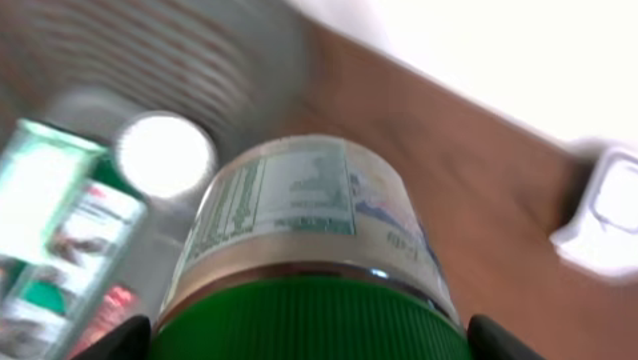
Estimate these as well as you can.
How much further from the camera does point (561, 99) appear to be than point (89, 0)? I'd say 0.101 m.
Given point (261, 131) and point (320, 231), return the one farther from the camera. Probably point (261, 131).
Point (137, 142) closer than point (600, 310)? Yes.
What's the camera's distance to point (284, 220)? 0.083 m or so.
